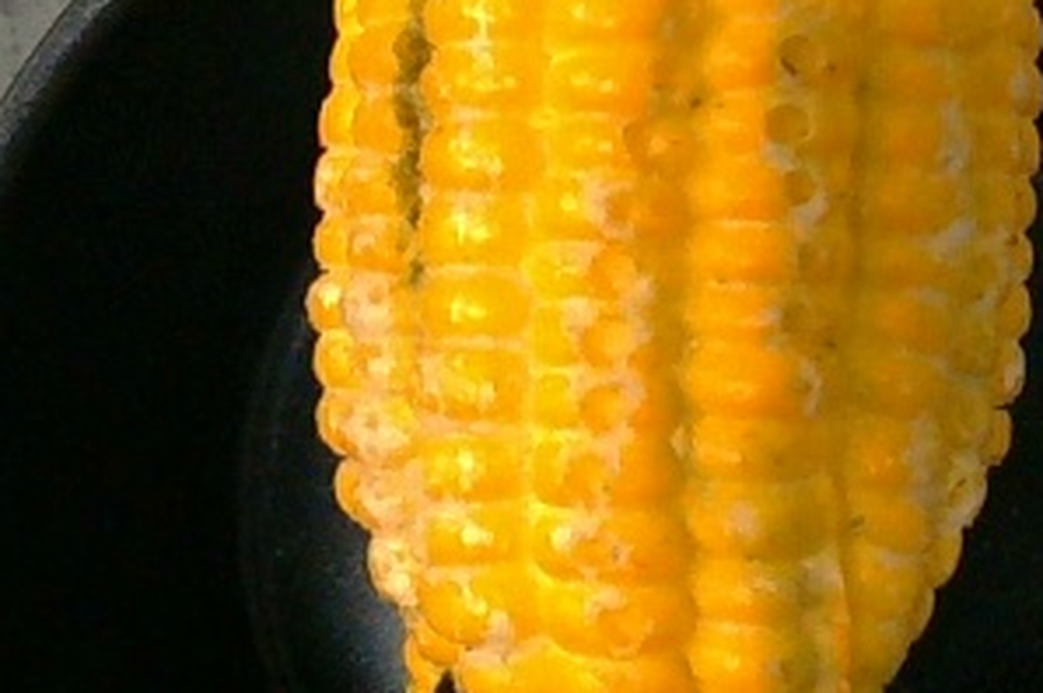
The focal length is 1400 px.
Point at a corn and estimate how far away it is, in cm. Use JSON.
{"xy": [677, 166], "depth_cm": 7.9}
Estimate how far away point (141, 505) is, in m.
0.205
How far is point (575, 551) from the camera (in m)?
0.078
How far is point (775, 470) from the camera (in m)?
0.078
